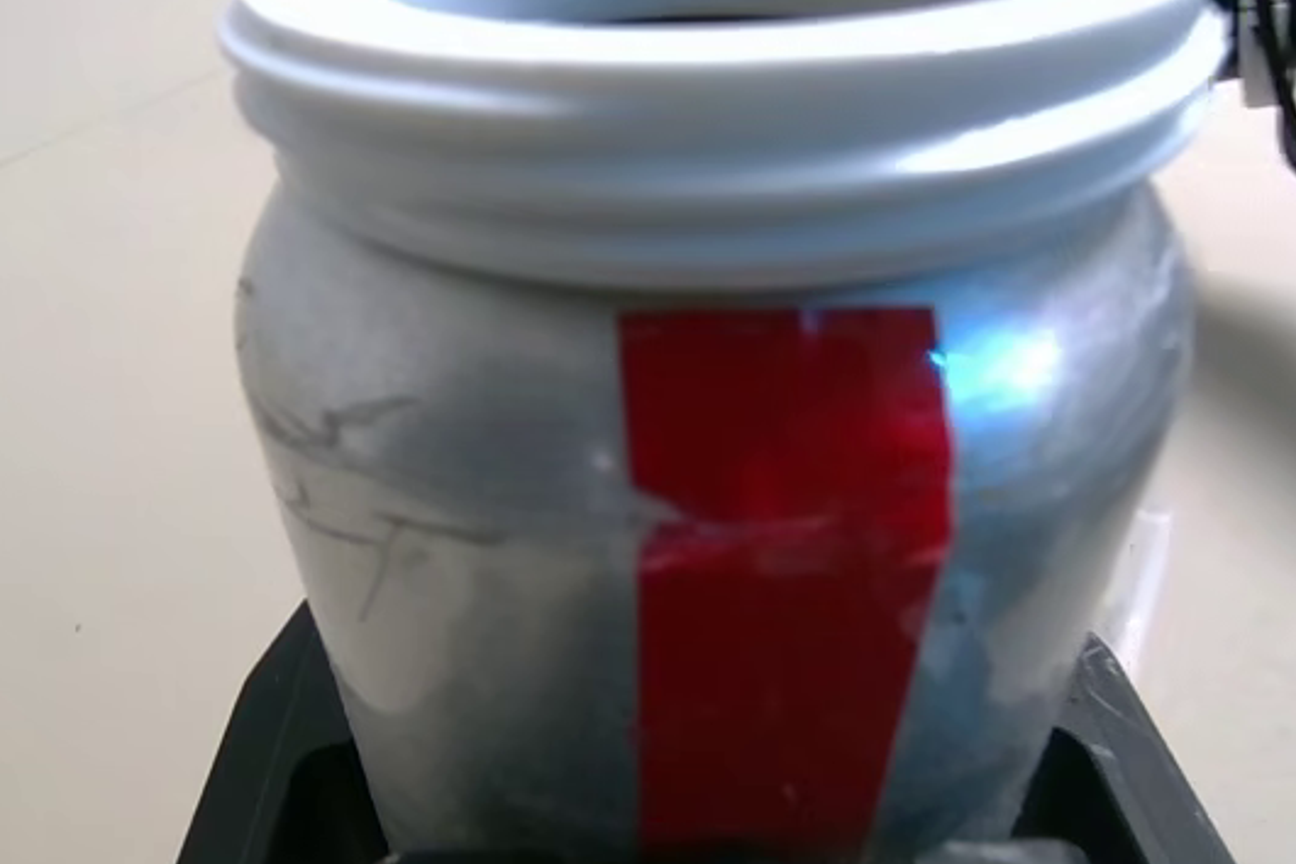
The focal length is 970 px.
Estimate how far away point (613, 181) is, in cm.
5.0
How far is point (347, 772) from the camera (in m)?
0.084
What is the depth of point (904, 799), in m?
0.067
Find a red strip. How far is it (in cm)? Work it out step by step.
Position in the image: (787, 428)
Endpoints: (638, 584), (935, 578)
Apparent size = √((935 − 638)² + (584 − 578)²) = 297 px
Physical size ≈ 1.8 cm
Depth = focal length × physical size ÷ apparent size = 970 × 1.8 ÷ 297 = 5.9 cm
